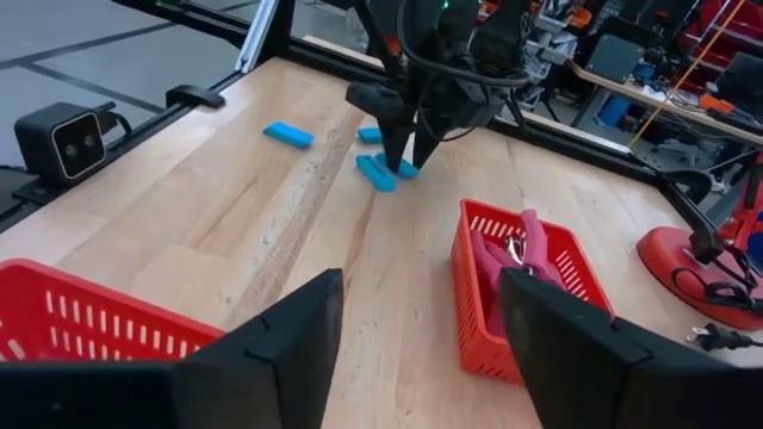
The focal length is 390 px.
In the wrist camera, up or down from the end effector centerline, how far is the red basket @ (485, 355)? Measure in centimetres.

11.4 centimetres down

How far is it from the fingertips to the small blue rectangular block @ (370, 138)? Measure in centimetres.

approximately 40.9 centimetres

Work out how far left or right the red basket @ (485, 355) is from the claw. Measure in centimetres.

5.5 centimetres right

